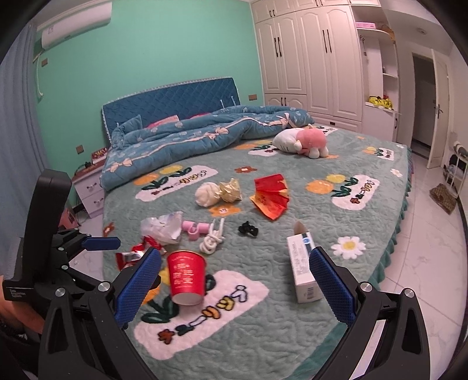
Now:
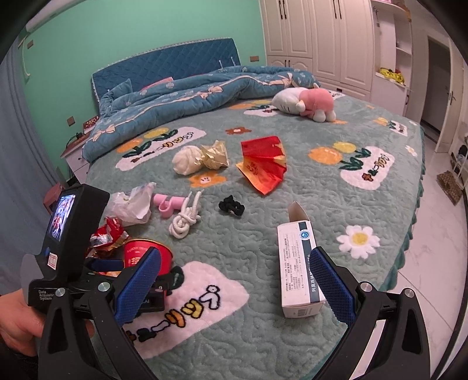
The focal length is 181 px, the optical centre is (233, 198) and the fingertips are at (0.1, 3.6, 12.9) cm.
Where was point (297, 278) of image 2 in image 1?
[304, 267]
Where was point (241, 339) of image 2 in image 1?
[267, 320]
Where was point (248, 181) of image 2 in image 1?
[260, 211]
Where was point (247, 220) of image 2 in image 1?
[261, 239]
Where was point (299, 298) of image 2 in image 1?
[307, 278]
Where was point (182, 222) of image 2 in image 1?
[211, 241]
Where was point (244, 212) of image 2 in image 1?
[258, 233]
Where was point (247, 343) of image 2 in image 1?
[272, 323]
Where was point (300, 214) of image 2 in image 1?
[302, 229]
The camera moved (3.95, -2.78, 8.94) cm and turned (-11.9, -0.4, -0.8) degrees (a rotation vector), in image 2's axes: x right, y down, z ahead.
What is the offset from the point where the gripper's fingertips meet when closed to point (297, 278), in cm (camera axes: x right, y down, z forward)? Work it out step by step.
Same point in image 1: (304, 267)
Lens distortion: significant, but it mostly cancels in the depth
With the camera's turn undone = (304, 267) rotated by (11.9, 0.4, 0.8) degrees = (301, 228)
Shift in y = 228 - 278 = -50 px
Pixels from centre = 228 - 198 = 30 px
Depth = (focal length * move down - pixels from centre * move ahead) / shift = (181 * (-2.78) - 30 * 8.94) / (-50) = (-503.18 - 268.2) / (-50) = -771.38 / (-50) = 15.4 cm
Right of the camera: about 6.1 cm
Down from the camera: about 7.7 cm
Offset = (right, down, depth) - fingertips = (6.1, 7.7, 15.4) - (0.1, 3.6, 12.9) = (6.0, 4.1, 2.5) cm
Would closing now pinch that exact spot? no
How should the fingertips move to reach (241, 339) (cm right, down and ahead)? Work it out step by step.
Same point in image 1: (267, 320)
Lens distortion: too large to triangulate
Depth: about 15.8 cm
Right of the camera: about 0.9 cm
Down from the camera: about 15.9 cm
Offset = (right, down, depth) - fingertips = (0.9, 15.9, 15.8) - (0.1, 3.6, 12.9) = (0.8, 12.3, 2.9) cm
Would closing now pinch that exact spot? no
